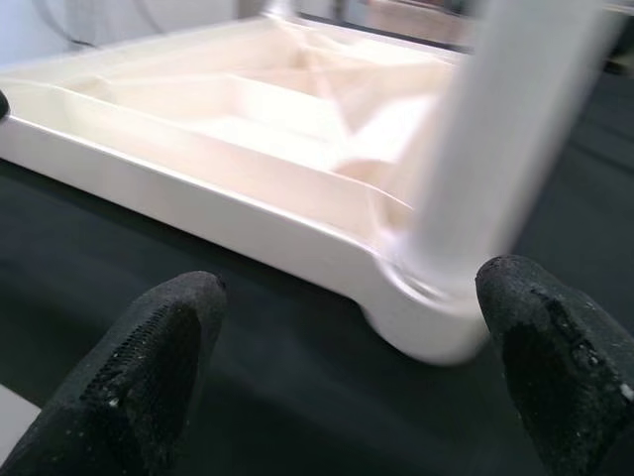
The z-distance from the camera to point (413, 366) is 162 millimetres.
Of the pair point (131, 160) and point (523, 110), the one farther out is point (131, 160).
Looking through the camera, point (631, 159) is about 384 millimetres away.
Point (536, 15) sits 103 millimetres from the camera.
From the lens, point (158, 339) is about 69 millimetres away.
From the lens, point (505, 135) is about 119 millimetres away.
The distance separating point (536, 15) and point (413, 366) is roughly 126 millimetres.
